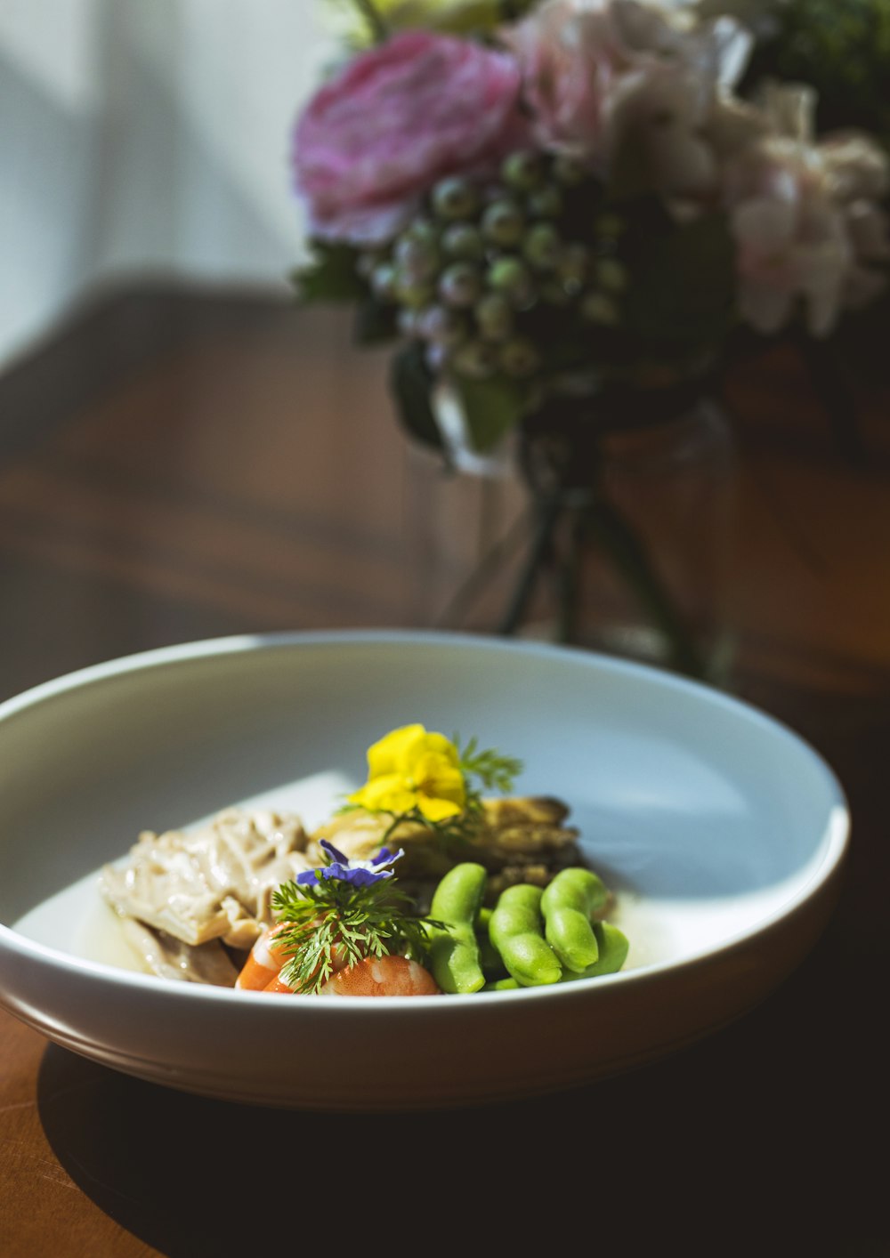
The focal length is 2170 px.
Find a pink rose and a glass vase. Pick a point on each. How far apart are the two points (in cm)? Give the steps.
Pink rose: pixel (401, 131), depth ≈ 70.5 cm
Glass vase: pixel (592, 534), depth ≈ 78.9 cm
Gap across the image ≈ 14.4 cm
Depth gap = 78.9 − 70.5 = 8.4 cm
Straight-line distance = √(gap across the image² + depth gap²) = √(14.4² + 8.4²) = 16.7 cm
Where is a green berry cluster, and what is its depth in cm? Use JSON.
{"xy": [503, 266], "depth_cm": 69.5}
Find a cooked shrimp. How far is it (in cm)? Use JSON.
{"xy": [382, 979], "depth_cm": 54.1}
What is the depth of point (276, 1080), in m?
0.510
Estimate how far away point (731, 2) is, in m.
0.757
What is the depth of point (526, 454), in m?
0.791
